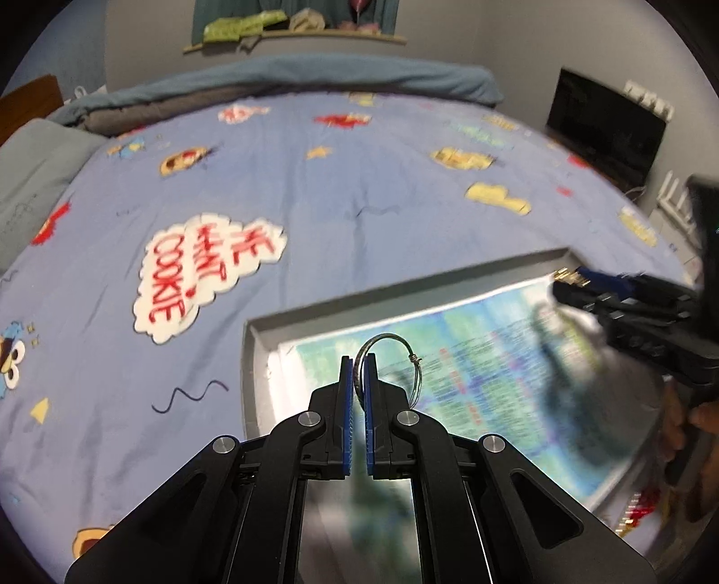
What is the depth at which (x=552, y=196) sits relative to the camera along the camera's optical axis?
37.2 centimetres

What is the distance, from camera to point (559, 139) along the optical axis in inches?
43.95

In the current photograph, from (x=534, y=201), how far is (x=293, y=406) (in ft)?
1.37

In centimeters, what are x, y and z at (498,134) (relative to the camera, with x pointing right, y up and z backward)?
(37.7, 44.2, -59.0)

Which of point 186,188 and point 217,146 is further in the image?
point 217,146

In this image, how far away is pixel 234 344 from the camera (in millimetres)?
173

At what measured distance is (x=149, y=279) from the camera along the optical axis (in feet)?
0.66

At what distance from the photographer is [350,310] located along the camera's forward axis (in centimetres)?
17.7

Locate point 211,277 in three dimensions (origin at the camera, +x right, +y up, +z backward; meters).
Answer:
(-0.124, 0.016, -0.209)

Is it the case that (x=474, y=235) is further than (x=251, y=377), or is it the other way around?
(x=474, y=235)

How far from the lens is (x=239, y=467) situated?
2.23 inches

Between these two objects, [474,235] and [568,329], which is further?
[474,235]

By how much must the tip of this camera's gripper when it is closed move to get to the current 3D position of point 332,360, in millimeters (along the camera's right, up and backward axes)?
(-17, -6, -45)

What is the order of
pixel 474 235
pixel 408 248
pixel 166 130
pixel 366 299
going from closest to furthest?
pixel 366 299 → pixel 408 248 → pixel 474 235 → pixel 166 130

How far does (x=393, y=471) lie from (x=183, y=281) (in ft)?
0.73

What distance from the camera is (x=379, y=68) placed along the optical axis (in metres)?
0.75

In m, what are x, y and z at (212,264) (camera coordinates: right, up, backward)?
(-0.129, 0.028, -0.218)

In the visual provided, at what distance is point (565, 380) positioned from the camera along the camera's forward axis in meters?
0.16

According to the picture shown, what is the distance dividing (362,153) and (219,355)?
0.36m

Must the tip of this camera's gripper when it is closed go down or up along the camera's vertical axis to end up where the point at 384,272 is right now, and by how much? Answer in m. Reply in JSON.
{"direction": "up", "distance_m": 0.054}

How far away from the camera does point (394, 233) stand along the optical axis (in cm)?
25.8

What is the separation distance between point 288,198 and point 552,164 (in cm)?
62.8

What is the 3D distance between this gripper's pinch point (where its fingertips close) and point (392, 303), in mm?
66

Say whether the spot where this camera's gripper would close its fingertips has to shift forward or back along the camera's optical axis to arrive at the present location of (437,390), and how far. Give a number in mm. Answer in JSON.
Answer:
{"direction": "forward", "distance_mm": 33}

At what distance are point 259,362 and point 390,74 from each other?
3.467 feet

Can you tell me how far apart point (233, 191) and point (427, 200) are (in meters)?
0.24

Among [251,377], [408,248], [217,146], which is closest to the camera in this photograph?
[251,377]
